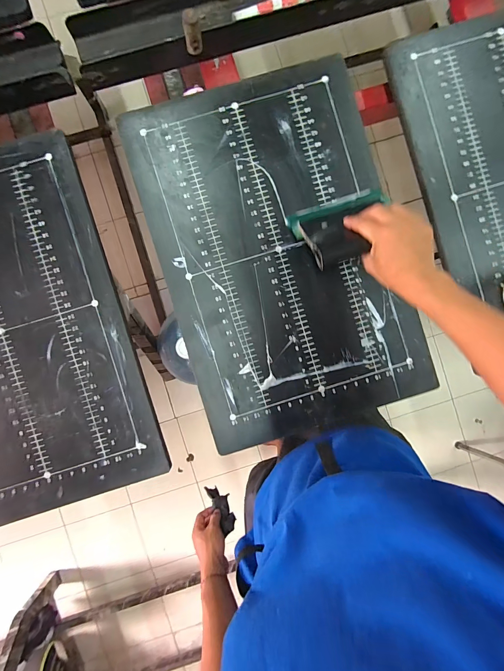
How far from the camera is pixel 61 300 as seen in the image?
51.1cm

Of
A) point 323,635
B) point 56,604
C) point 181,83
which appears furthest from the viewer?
point 56,604

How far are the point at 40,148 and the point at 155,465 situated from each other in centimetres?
55.9

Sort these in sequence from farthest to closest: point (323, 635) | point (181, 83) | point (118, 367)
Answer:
1. point (181, 83)
2. point (118, 367)
3. point (323, 635)

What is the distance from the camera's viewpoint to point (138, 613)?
4.713 feet

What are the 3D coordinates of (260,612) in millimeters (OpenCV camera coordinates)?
(9, 278, 305)

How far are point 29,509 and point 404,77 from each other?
0.980 m

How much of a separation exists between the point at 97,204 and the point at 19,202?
990mm

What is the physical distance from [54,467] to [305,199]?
62.3cm

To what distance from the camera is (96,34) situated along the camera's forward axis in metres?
0.510

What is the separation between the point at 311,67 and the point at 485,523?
0.673 m

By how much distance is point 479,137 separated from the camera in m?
0.540

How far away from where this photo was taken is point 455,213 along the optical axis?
0.536m

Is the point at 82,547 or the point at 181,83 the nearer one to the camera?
the point at 181,83

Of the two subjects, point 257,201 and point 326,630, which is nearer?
point 326,630

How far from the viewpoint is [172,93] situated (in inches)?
24.55

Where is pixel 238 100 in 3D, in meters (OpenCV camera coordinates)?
(-0.023, -0.396, 0.515)

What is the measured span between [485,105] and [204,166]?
512 millimetres

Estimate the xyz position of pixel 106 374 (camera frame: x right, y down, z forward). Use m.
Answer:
(-0.243, 0.064, 0.509)

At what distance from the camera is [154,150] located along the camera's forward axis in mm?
511

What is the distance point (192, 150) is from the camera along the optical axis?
513mm

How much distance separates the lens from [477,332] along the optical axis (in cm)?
35.7

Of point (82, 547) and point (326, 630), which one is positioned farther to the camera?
point (82, 547)
